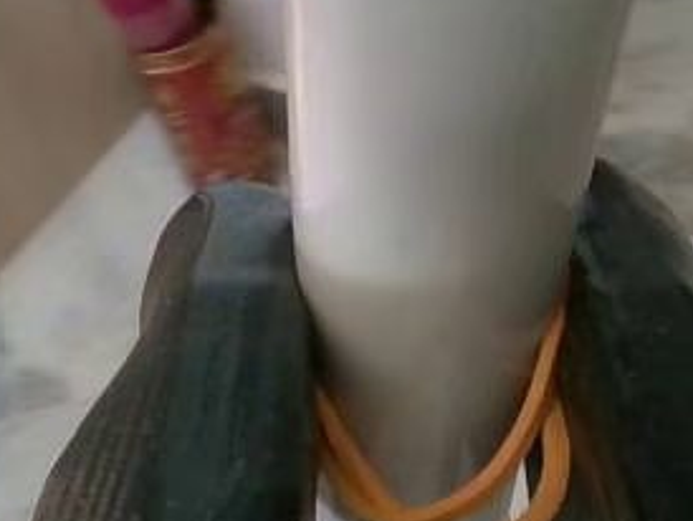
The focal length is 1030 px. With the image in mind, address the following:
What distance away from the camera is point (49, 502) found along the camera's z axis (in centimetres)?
6.5

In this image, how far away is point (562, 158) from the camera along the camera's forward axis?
0.069 metres

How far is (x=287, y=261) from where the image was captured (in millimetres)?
75

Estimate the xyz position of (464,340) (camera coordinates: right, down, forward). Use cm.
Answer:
(0.8, 0.5, 7.3)

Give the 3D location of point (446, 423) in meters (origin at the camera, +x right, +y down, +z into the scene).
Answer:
(0.007, 0.012, 0.077)

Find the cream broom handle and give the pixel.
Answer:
(461, 74)

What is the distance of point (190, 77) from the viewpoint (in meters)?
0.960

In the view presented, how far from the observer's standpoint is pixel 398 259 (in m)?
0.069

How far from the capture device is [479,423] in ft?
0.259

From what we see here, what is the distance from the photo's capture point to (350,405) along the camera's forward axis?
0.078 metres

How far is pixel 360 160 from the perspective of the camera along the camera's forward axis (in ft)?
0.215
